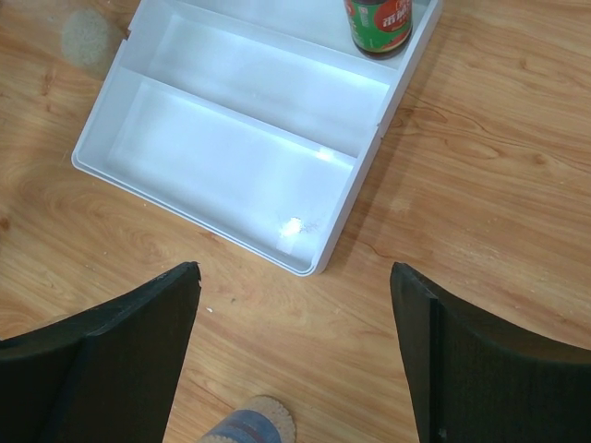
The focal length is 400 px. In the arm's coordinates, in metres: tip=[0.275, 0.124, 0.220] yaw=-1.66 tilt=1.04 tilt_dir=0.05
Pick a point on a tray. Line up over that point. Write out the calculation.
Tray: pixel (246, 103)
Going straight down, the gripper lands at: (357, 279)
Gap right in the image ≈ -0.105 m
Gap up in the image ≈ 0.169 m
Image right, in the arm's axes = (cos(yaw), sin(yaw)) = (cos(-1.66), sin(-1.66)) = (-0.089, -0.996)
Image up, in the arm's axes = (-sin(yaw), cos(yaw)) = (0.996, -0.089)
Move = gap right × image right + gap up × image up = -0.105 × (-0.089, -0.996) + 0.169 × (0.996, -0.089) = (0.178, 0.090) m
New position = tip + move = (0.275, 0.124) + (0.178, 0.090) = (0.453, 0.214) m
Distance to move = √(0.178² + 0.090²) = 0.199 m
Lined up before the move (within 0.02 m)? 0.199 ≥ 0.02, so no
